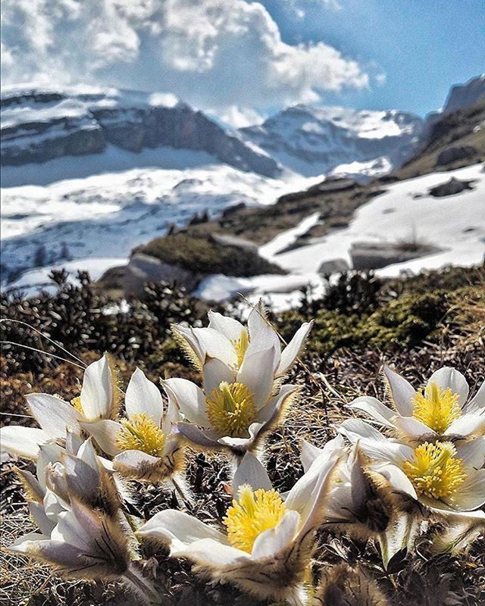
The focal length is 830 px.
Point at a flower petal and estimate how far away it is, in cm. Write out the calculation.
Position in the image: (179, 528)
Edge pixels: (143, 524), (225, 535)
Apparent size = √((225 − 143)² + (535 − 524)²) = 83 px
True size ≈ 2.5 cm
Depth = focal length × true size / apparent size = 830 × 2.5 / 83 = 25.0 cm
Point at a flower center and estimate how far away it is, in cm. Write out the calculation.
Position in the image: (252, 516)
Edge pixels: (229, 542), (274, 490)
Apparent size = √((274 − 229)² + (542 − 490)²) = 69 px
True size ≈ 2.1 cm
Depth = focal length × true size / apparent size = 830 × 2.1 / 69 = 25.3 cm
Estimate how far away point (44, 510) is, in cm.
28.6
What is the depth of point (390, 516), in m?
0.269
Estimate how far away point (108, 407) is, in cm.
32.1
